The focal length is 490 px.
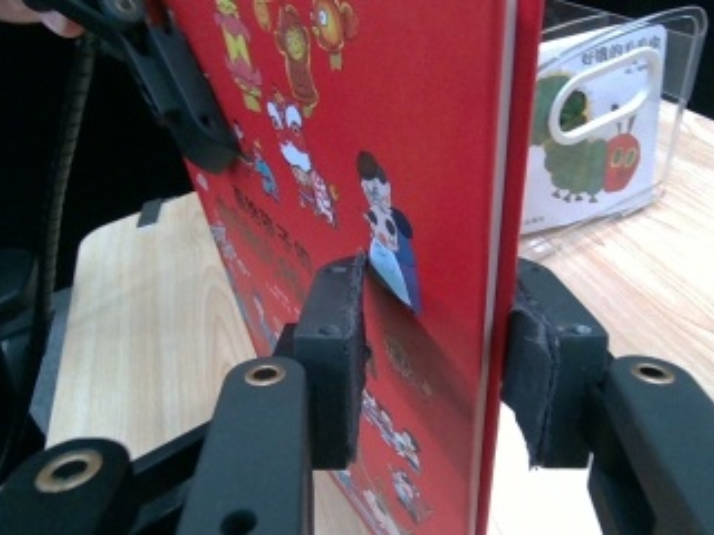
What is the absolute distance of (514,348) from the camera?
0.266ft

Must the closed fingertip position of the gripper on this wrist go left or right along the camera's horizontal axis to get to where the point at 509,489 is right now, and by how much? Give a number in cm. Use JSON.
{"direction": "right", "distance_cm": 6.2}

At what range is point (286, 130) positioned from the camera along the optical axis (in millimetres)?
116

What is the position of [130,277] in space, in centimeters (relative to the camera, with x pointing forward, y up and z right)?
(45.9, -0.9, -20.7)

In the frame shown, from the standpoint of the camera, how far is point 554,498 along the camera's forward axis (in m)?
0.23

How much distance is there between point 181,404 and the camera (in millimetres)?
334

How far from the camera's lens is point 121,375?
0.37 m

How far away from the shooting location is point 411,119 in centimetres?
7.2

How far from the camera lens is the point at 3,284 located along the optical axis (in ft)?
1.34

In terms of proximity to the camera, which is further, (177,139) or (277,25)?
(177,139)

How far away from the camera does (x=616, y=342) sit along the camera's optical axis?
0.29 m

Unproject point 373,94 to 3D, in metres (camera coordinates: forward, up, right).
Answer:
(0.077, 0.028, 0.003)

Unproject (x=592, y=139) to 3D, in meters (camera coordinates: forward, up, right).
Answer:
(0.314, 0.086, 0.158)

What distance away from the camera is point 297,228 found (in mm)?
153

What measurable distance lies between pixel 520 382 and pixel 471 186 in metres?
0.04

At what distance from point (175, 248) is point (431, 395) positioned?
0.42 meters

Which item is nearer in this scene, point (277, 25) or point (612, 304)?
point (277, 25)

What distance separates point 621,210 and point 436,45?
35.2cm

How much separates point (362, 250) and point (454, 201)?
0.04m

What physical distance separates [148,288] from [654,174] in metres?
0.42

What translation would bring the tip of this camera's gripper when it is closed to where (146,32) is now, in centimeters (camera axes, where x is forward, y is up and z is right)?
(3.0, 7.3, -7.6)

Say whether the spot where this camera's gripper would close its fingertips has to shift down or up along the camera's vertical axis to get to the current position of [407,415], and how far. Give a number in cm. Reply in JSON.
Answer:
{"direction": "down", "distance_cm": 3.4}

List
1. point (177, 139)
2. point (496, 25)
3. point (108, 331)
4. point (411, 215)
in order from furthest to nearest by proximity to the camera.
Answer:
1. point (108, 331)
2. point (177, 139)
3. point (411, 215)
4. point (496, 25)

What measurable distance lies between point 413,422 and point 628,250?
0.28m

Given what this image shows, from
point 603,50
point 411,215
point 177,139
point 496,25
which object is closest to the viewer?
point 496,25

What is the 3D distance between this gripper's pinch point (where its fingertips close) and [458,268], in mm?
35
